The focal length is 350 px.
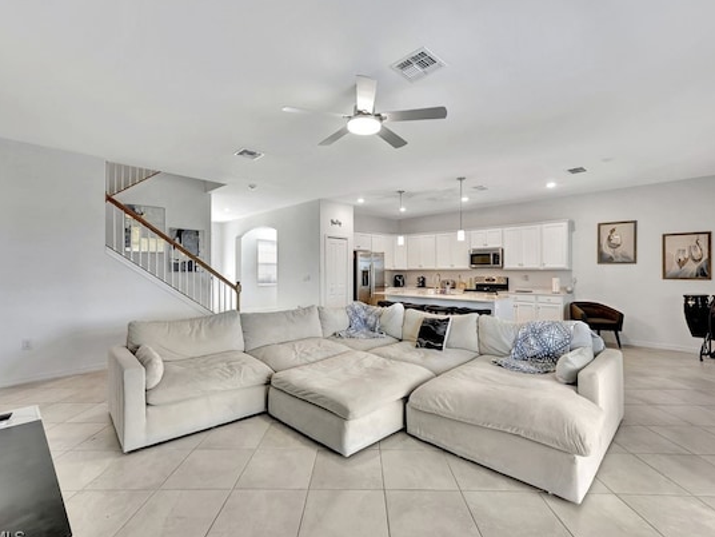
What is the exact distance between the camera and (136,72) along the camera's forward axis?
261cm

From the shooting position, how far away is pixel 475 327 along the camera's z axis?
146 inches

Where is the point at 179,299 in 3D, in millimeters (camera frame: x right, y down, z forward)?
(-2720, 482, 5414)

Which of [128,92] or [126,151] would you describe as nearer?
[128,92]

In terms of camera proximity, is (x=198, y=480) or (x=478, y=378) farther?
(x=478, y=378)

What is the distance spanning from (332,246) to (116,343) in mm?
4039

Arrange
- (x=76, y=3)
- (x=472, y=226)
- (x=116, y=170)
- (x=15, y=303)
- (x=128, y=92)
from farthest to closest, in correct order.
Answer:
(x=472, y=226)
(x=116, y=170)
(x=15, y=303)
(x=128, y=92)
(x=76, y=3)

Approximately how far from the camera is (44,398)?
142 inches

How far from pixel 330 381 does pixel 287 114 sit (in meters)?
2.40

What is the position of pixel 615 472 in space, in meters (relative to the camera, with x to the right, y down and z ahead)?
(1.70, 1.34, 2.30)

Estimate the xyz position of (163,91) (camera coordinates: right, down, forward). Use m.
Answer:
(-1.57, -1.43, 2.87)

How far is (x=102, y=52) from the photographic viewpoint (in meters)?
2.38

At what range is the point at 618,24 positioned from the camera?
6.72 feet

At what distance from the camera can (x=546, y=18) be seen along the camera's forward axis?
2.00 m

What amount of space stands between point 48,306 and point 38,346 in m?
0.48

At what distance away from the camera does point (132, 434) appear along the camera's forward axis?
101 inches

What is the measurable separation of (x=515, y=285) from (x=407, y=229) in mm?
3301

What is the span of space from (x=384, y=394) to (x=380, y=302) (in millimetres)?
4606

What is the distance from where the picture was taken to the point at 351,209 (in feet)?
25.6

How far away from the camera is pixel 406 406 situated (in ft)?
9.37

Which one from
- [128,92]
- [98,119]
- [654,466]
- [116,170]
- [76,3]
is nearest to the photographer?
[76,3]

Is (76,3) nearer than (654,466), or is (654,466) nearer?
(76,3)

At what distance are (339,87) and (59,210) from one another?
396cm
